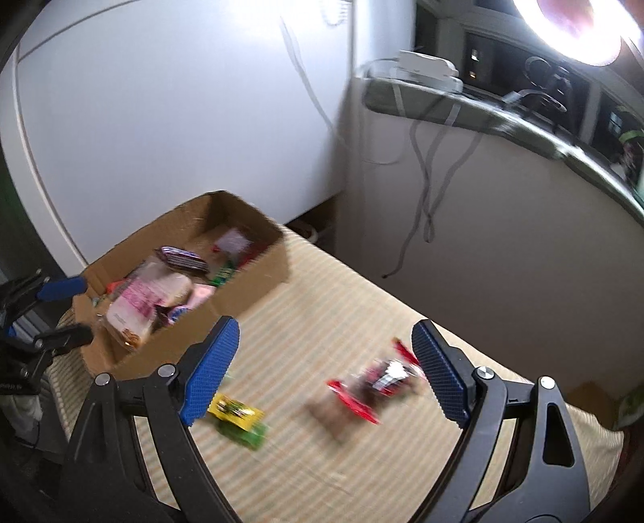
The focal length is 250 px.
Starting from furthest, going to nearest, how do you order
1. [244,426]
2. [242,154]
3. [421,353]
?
[242,154]
[244,426]
[421,353]

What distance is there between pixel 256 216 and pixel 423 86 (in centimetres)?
45.1

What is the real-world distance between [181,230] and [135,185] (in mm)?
106

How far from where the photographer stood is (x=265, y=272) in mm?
249

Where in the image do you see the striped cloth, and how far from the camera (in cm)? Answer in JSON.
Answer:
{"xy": [362, 462], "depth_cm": 15.1}

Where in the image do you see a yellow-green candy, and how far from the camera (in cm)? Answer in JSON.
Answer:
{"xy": [238, 414], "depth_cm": 17.1}

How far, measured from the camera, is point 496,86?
1.934 ft

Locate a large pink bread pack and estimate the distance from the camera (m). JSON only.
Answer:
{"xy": [141, 297], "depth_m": 0.217}

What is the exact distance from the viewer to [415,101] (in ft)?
1.30

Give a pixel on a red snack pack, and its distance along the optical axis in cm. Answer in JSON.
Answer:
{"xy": [378, 381], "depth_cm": 17.6}

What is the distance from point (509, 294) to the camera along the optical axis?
44.7cm

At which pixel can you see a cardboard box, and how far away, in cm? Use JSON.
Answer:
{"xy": [257, 281], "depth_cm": 24.6}

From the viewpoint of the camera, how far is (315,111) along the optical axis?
1.525ft

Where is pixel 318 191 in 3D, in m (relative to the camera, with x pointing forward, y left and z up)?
(0.613, 0.010, 0.161)

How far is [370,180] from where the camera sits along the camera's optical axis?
0.60 metres

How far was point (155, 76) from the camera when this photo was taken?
21.2 cm

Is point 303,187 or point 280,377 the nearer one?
point 280,377

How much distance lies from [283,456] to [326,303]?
165mm

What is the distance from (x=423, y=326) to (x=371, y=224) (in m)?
0.59

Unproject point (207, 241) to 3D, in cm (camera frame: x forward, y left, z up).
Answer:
(33.1, 16.7, 2.0)

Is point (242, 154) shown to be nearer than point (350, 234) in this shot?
Yes

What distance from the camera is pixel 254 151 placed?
418 millimetres
